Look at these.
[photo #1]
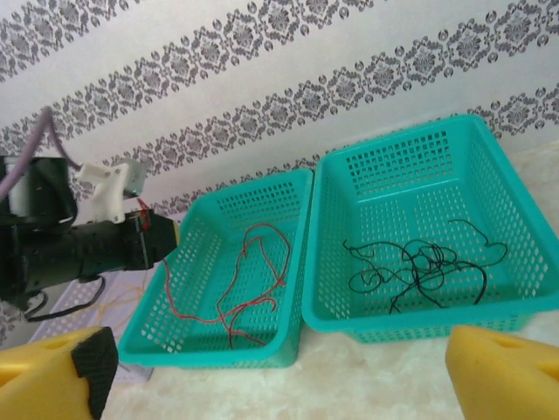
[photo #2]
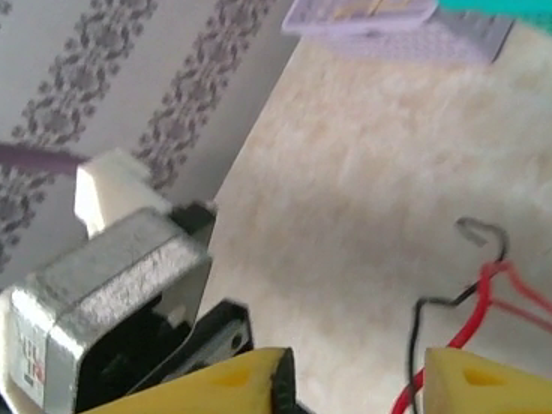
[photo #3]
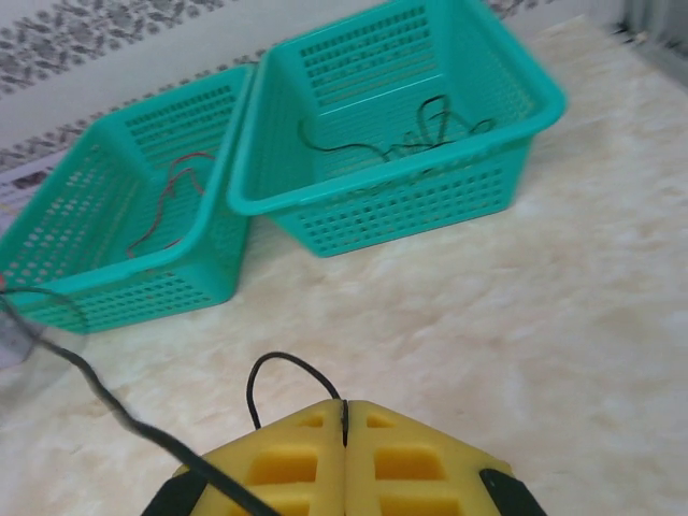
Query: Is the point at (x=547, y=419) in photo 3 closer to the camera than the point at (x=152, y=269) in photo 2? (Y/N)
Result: N
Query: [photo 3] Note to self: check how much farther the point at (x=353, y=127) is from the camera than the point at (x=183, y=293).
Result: approx. 17 cm
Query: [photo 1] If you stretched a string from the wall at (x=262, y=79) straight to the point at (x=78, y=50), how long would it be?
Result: approx. 31 cm
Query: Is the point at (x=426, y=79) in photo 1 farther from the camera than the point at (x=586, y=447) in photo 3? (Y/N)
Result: Y
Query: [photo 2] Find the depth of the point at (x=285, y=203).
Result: approx. 63 cm
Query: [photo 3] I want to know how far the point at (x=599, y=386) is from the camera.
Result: approx. 26 cm
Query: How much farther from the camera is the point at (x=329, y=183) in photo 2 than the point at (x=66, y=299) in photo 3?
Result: 21 cm
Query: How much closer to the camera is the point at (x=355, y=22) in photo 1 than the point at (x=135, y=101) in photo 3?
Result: 13 cm
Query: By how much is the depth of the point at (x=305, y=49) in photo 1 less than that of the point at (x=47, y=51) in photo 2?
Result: 20 cm
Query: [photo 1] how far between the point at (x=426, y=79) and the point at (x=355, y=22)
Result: approx. 14 cm
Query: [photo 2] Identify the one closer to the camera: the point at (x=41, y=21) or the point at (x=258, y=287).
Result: the point at (x=258, y=287)
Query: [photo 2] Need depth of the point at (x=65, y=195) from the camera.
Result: approx. 76 cm
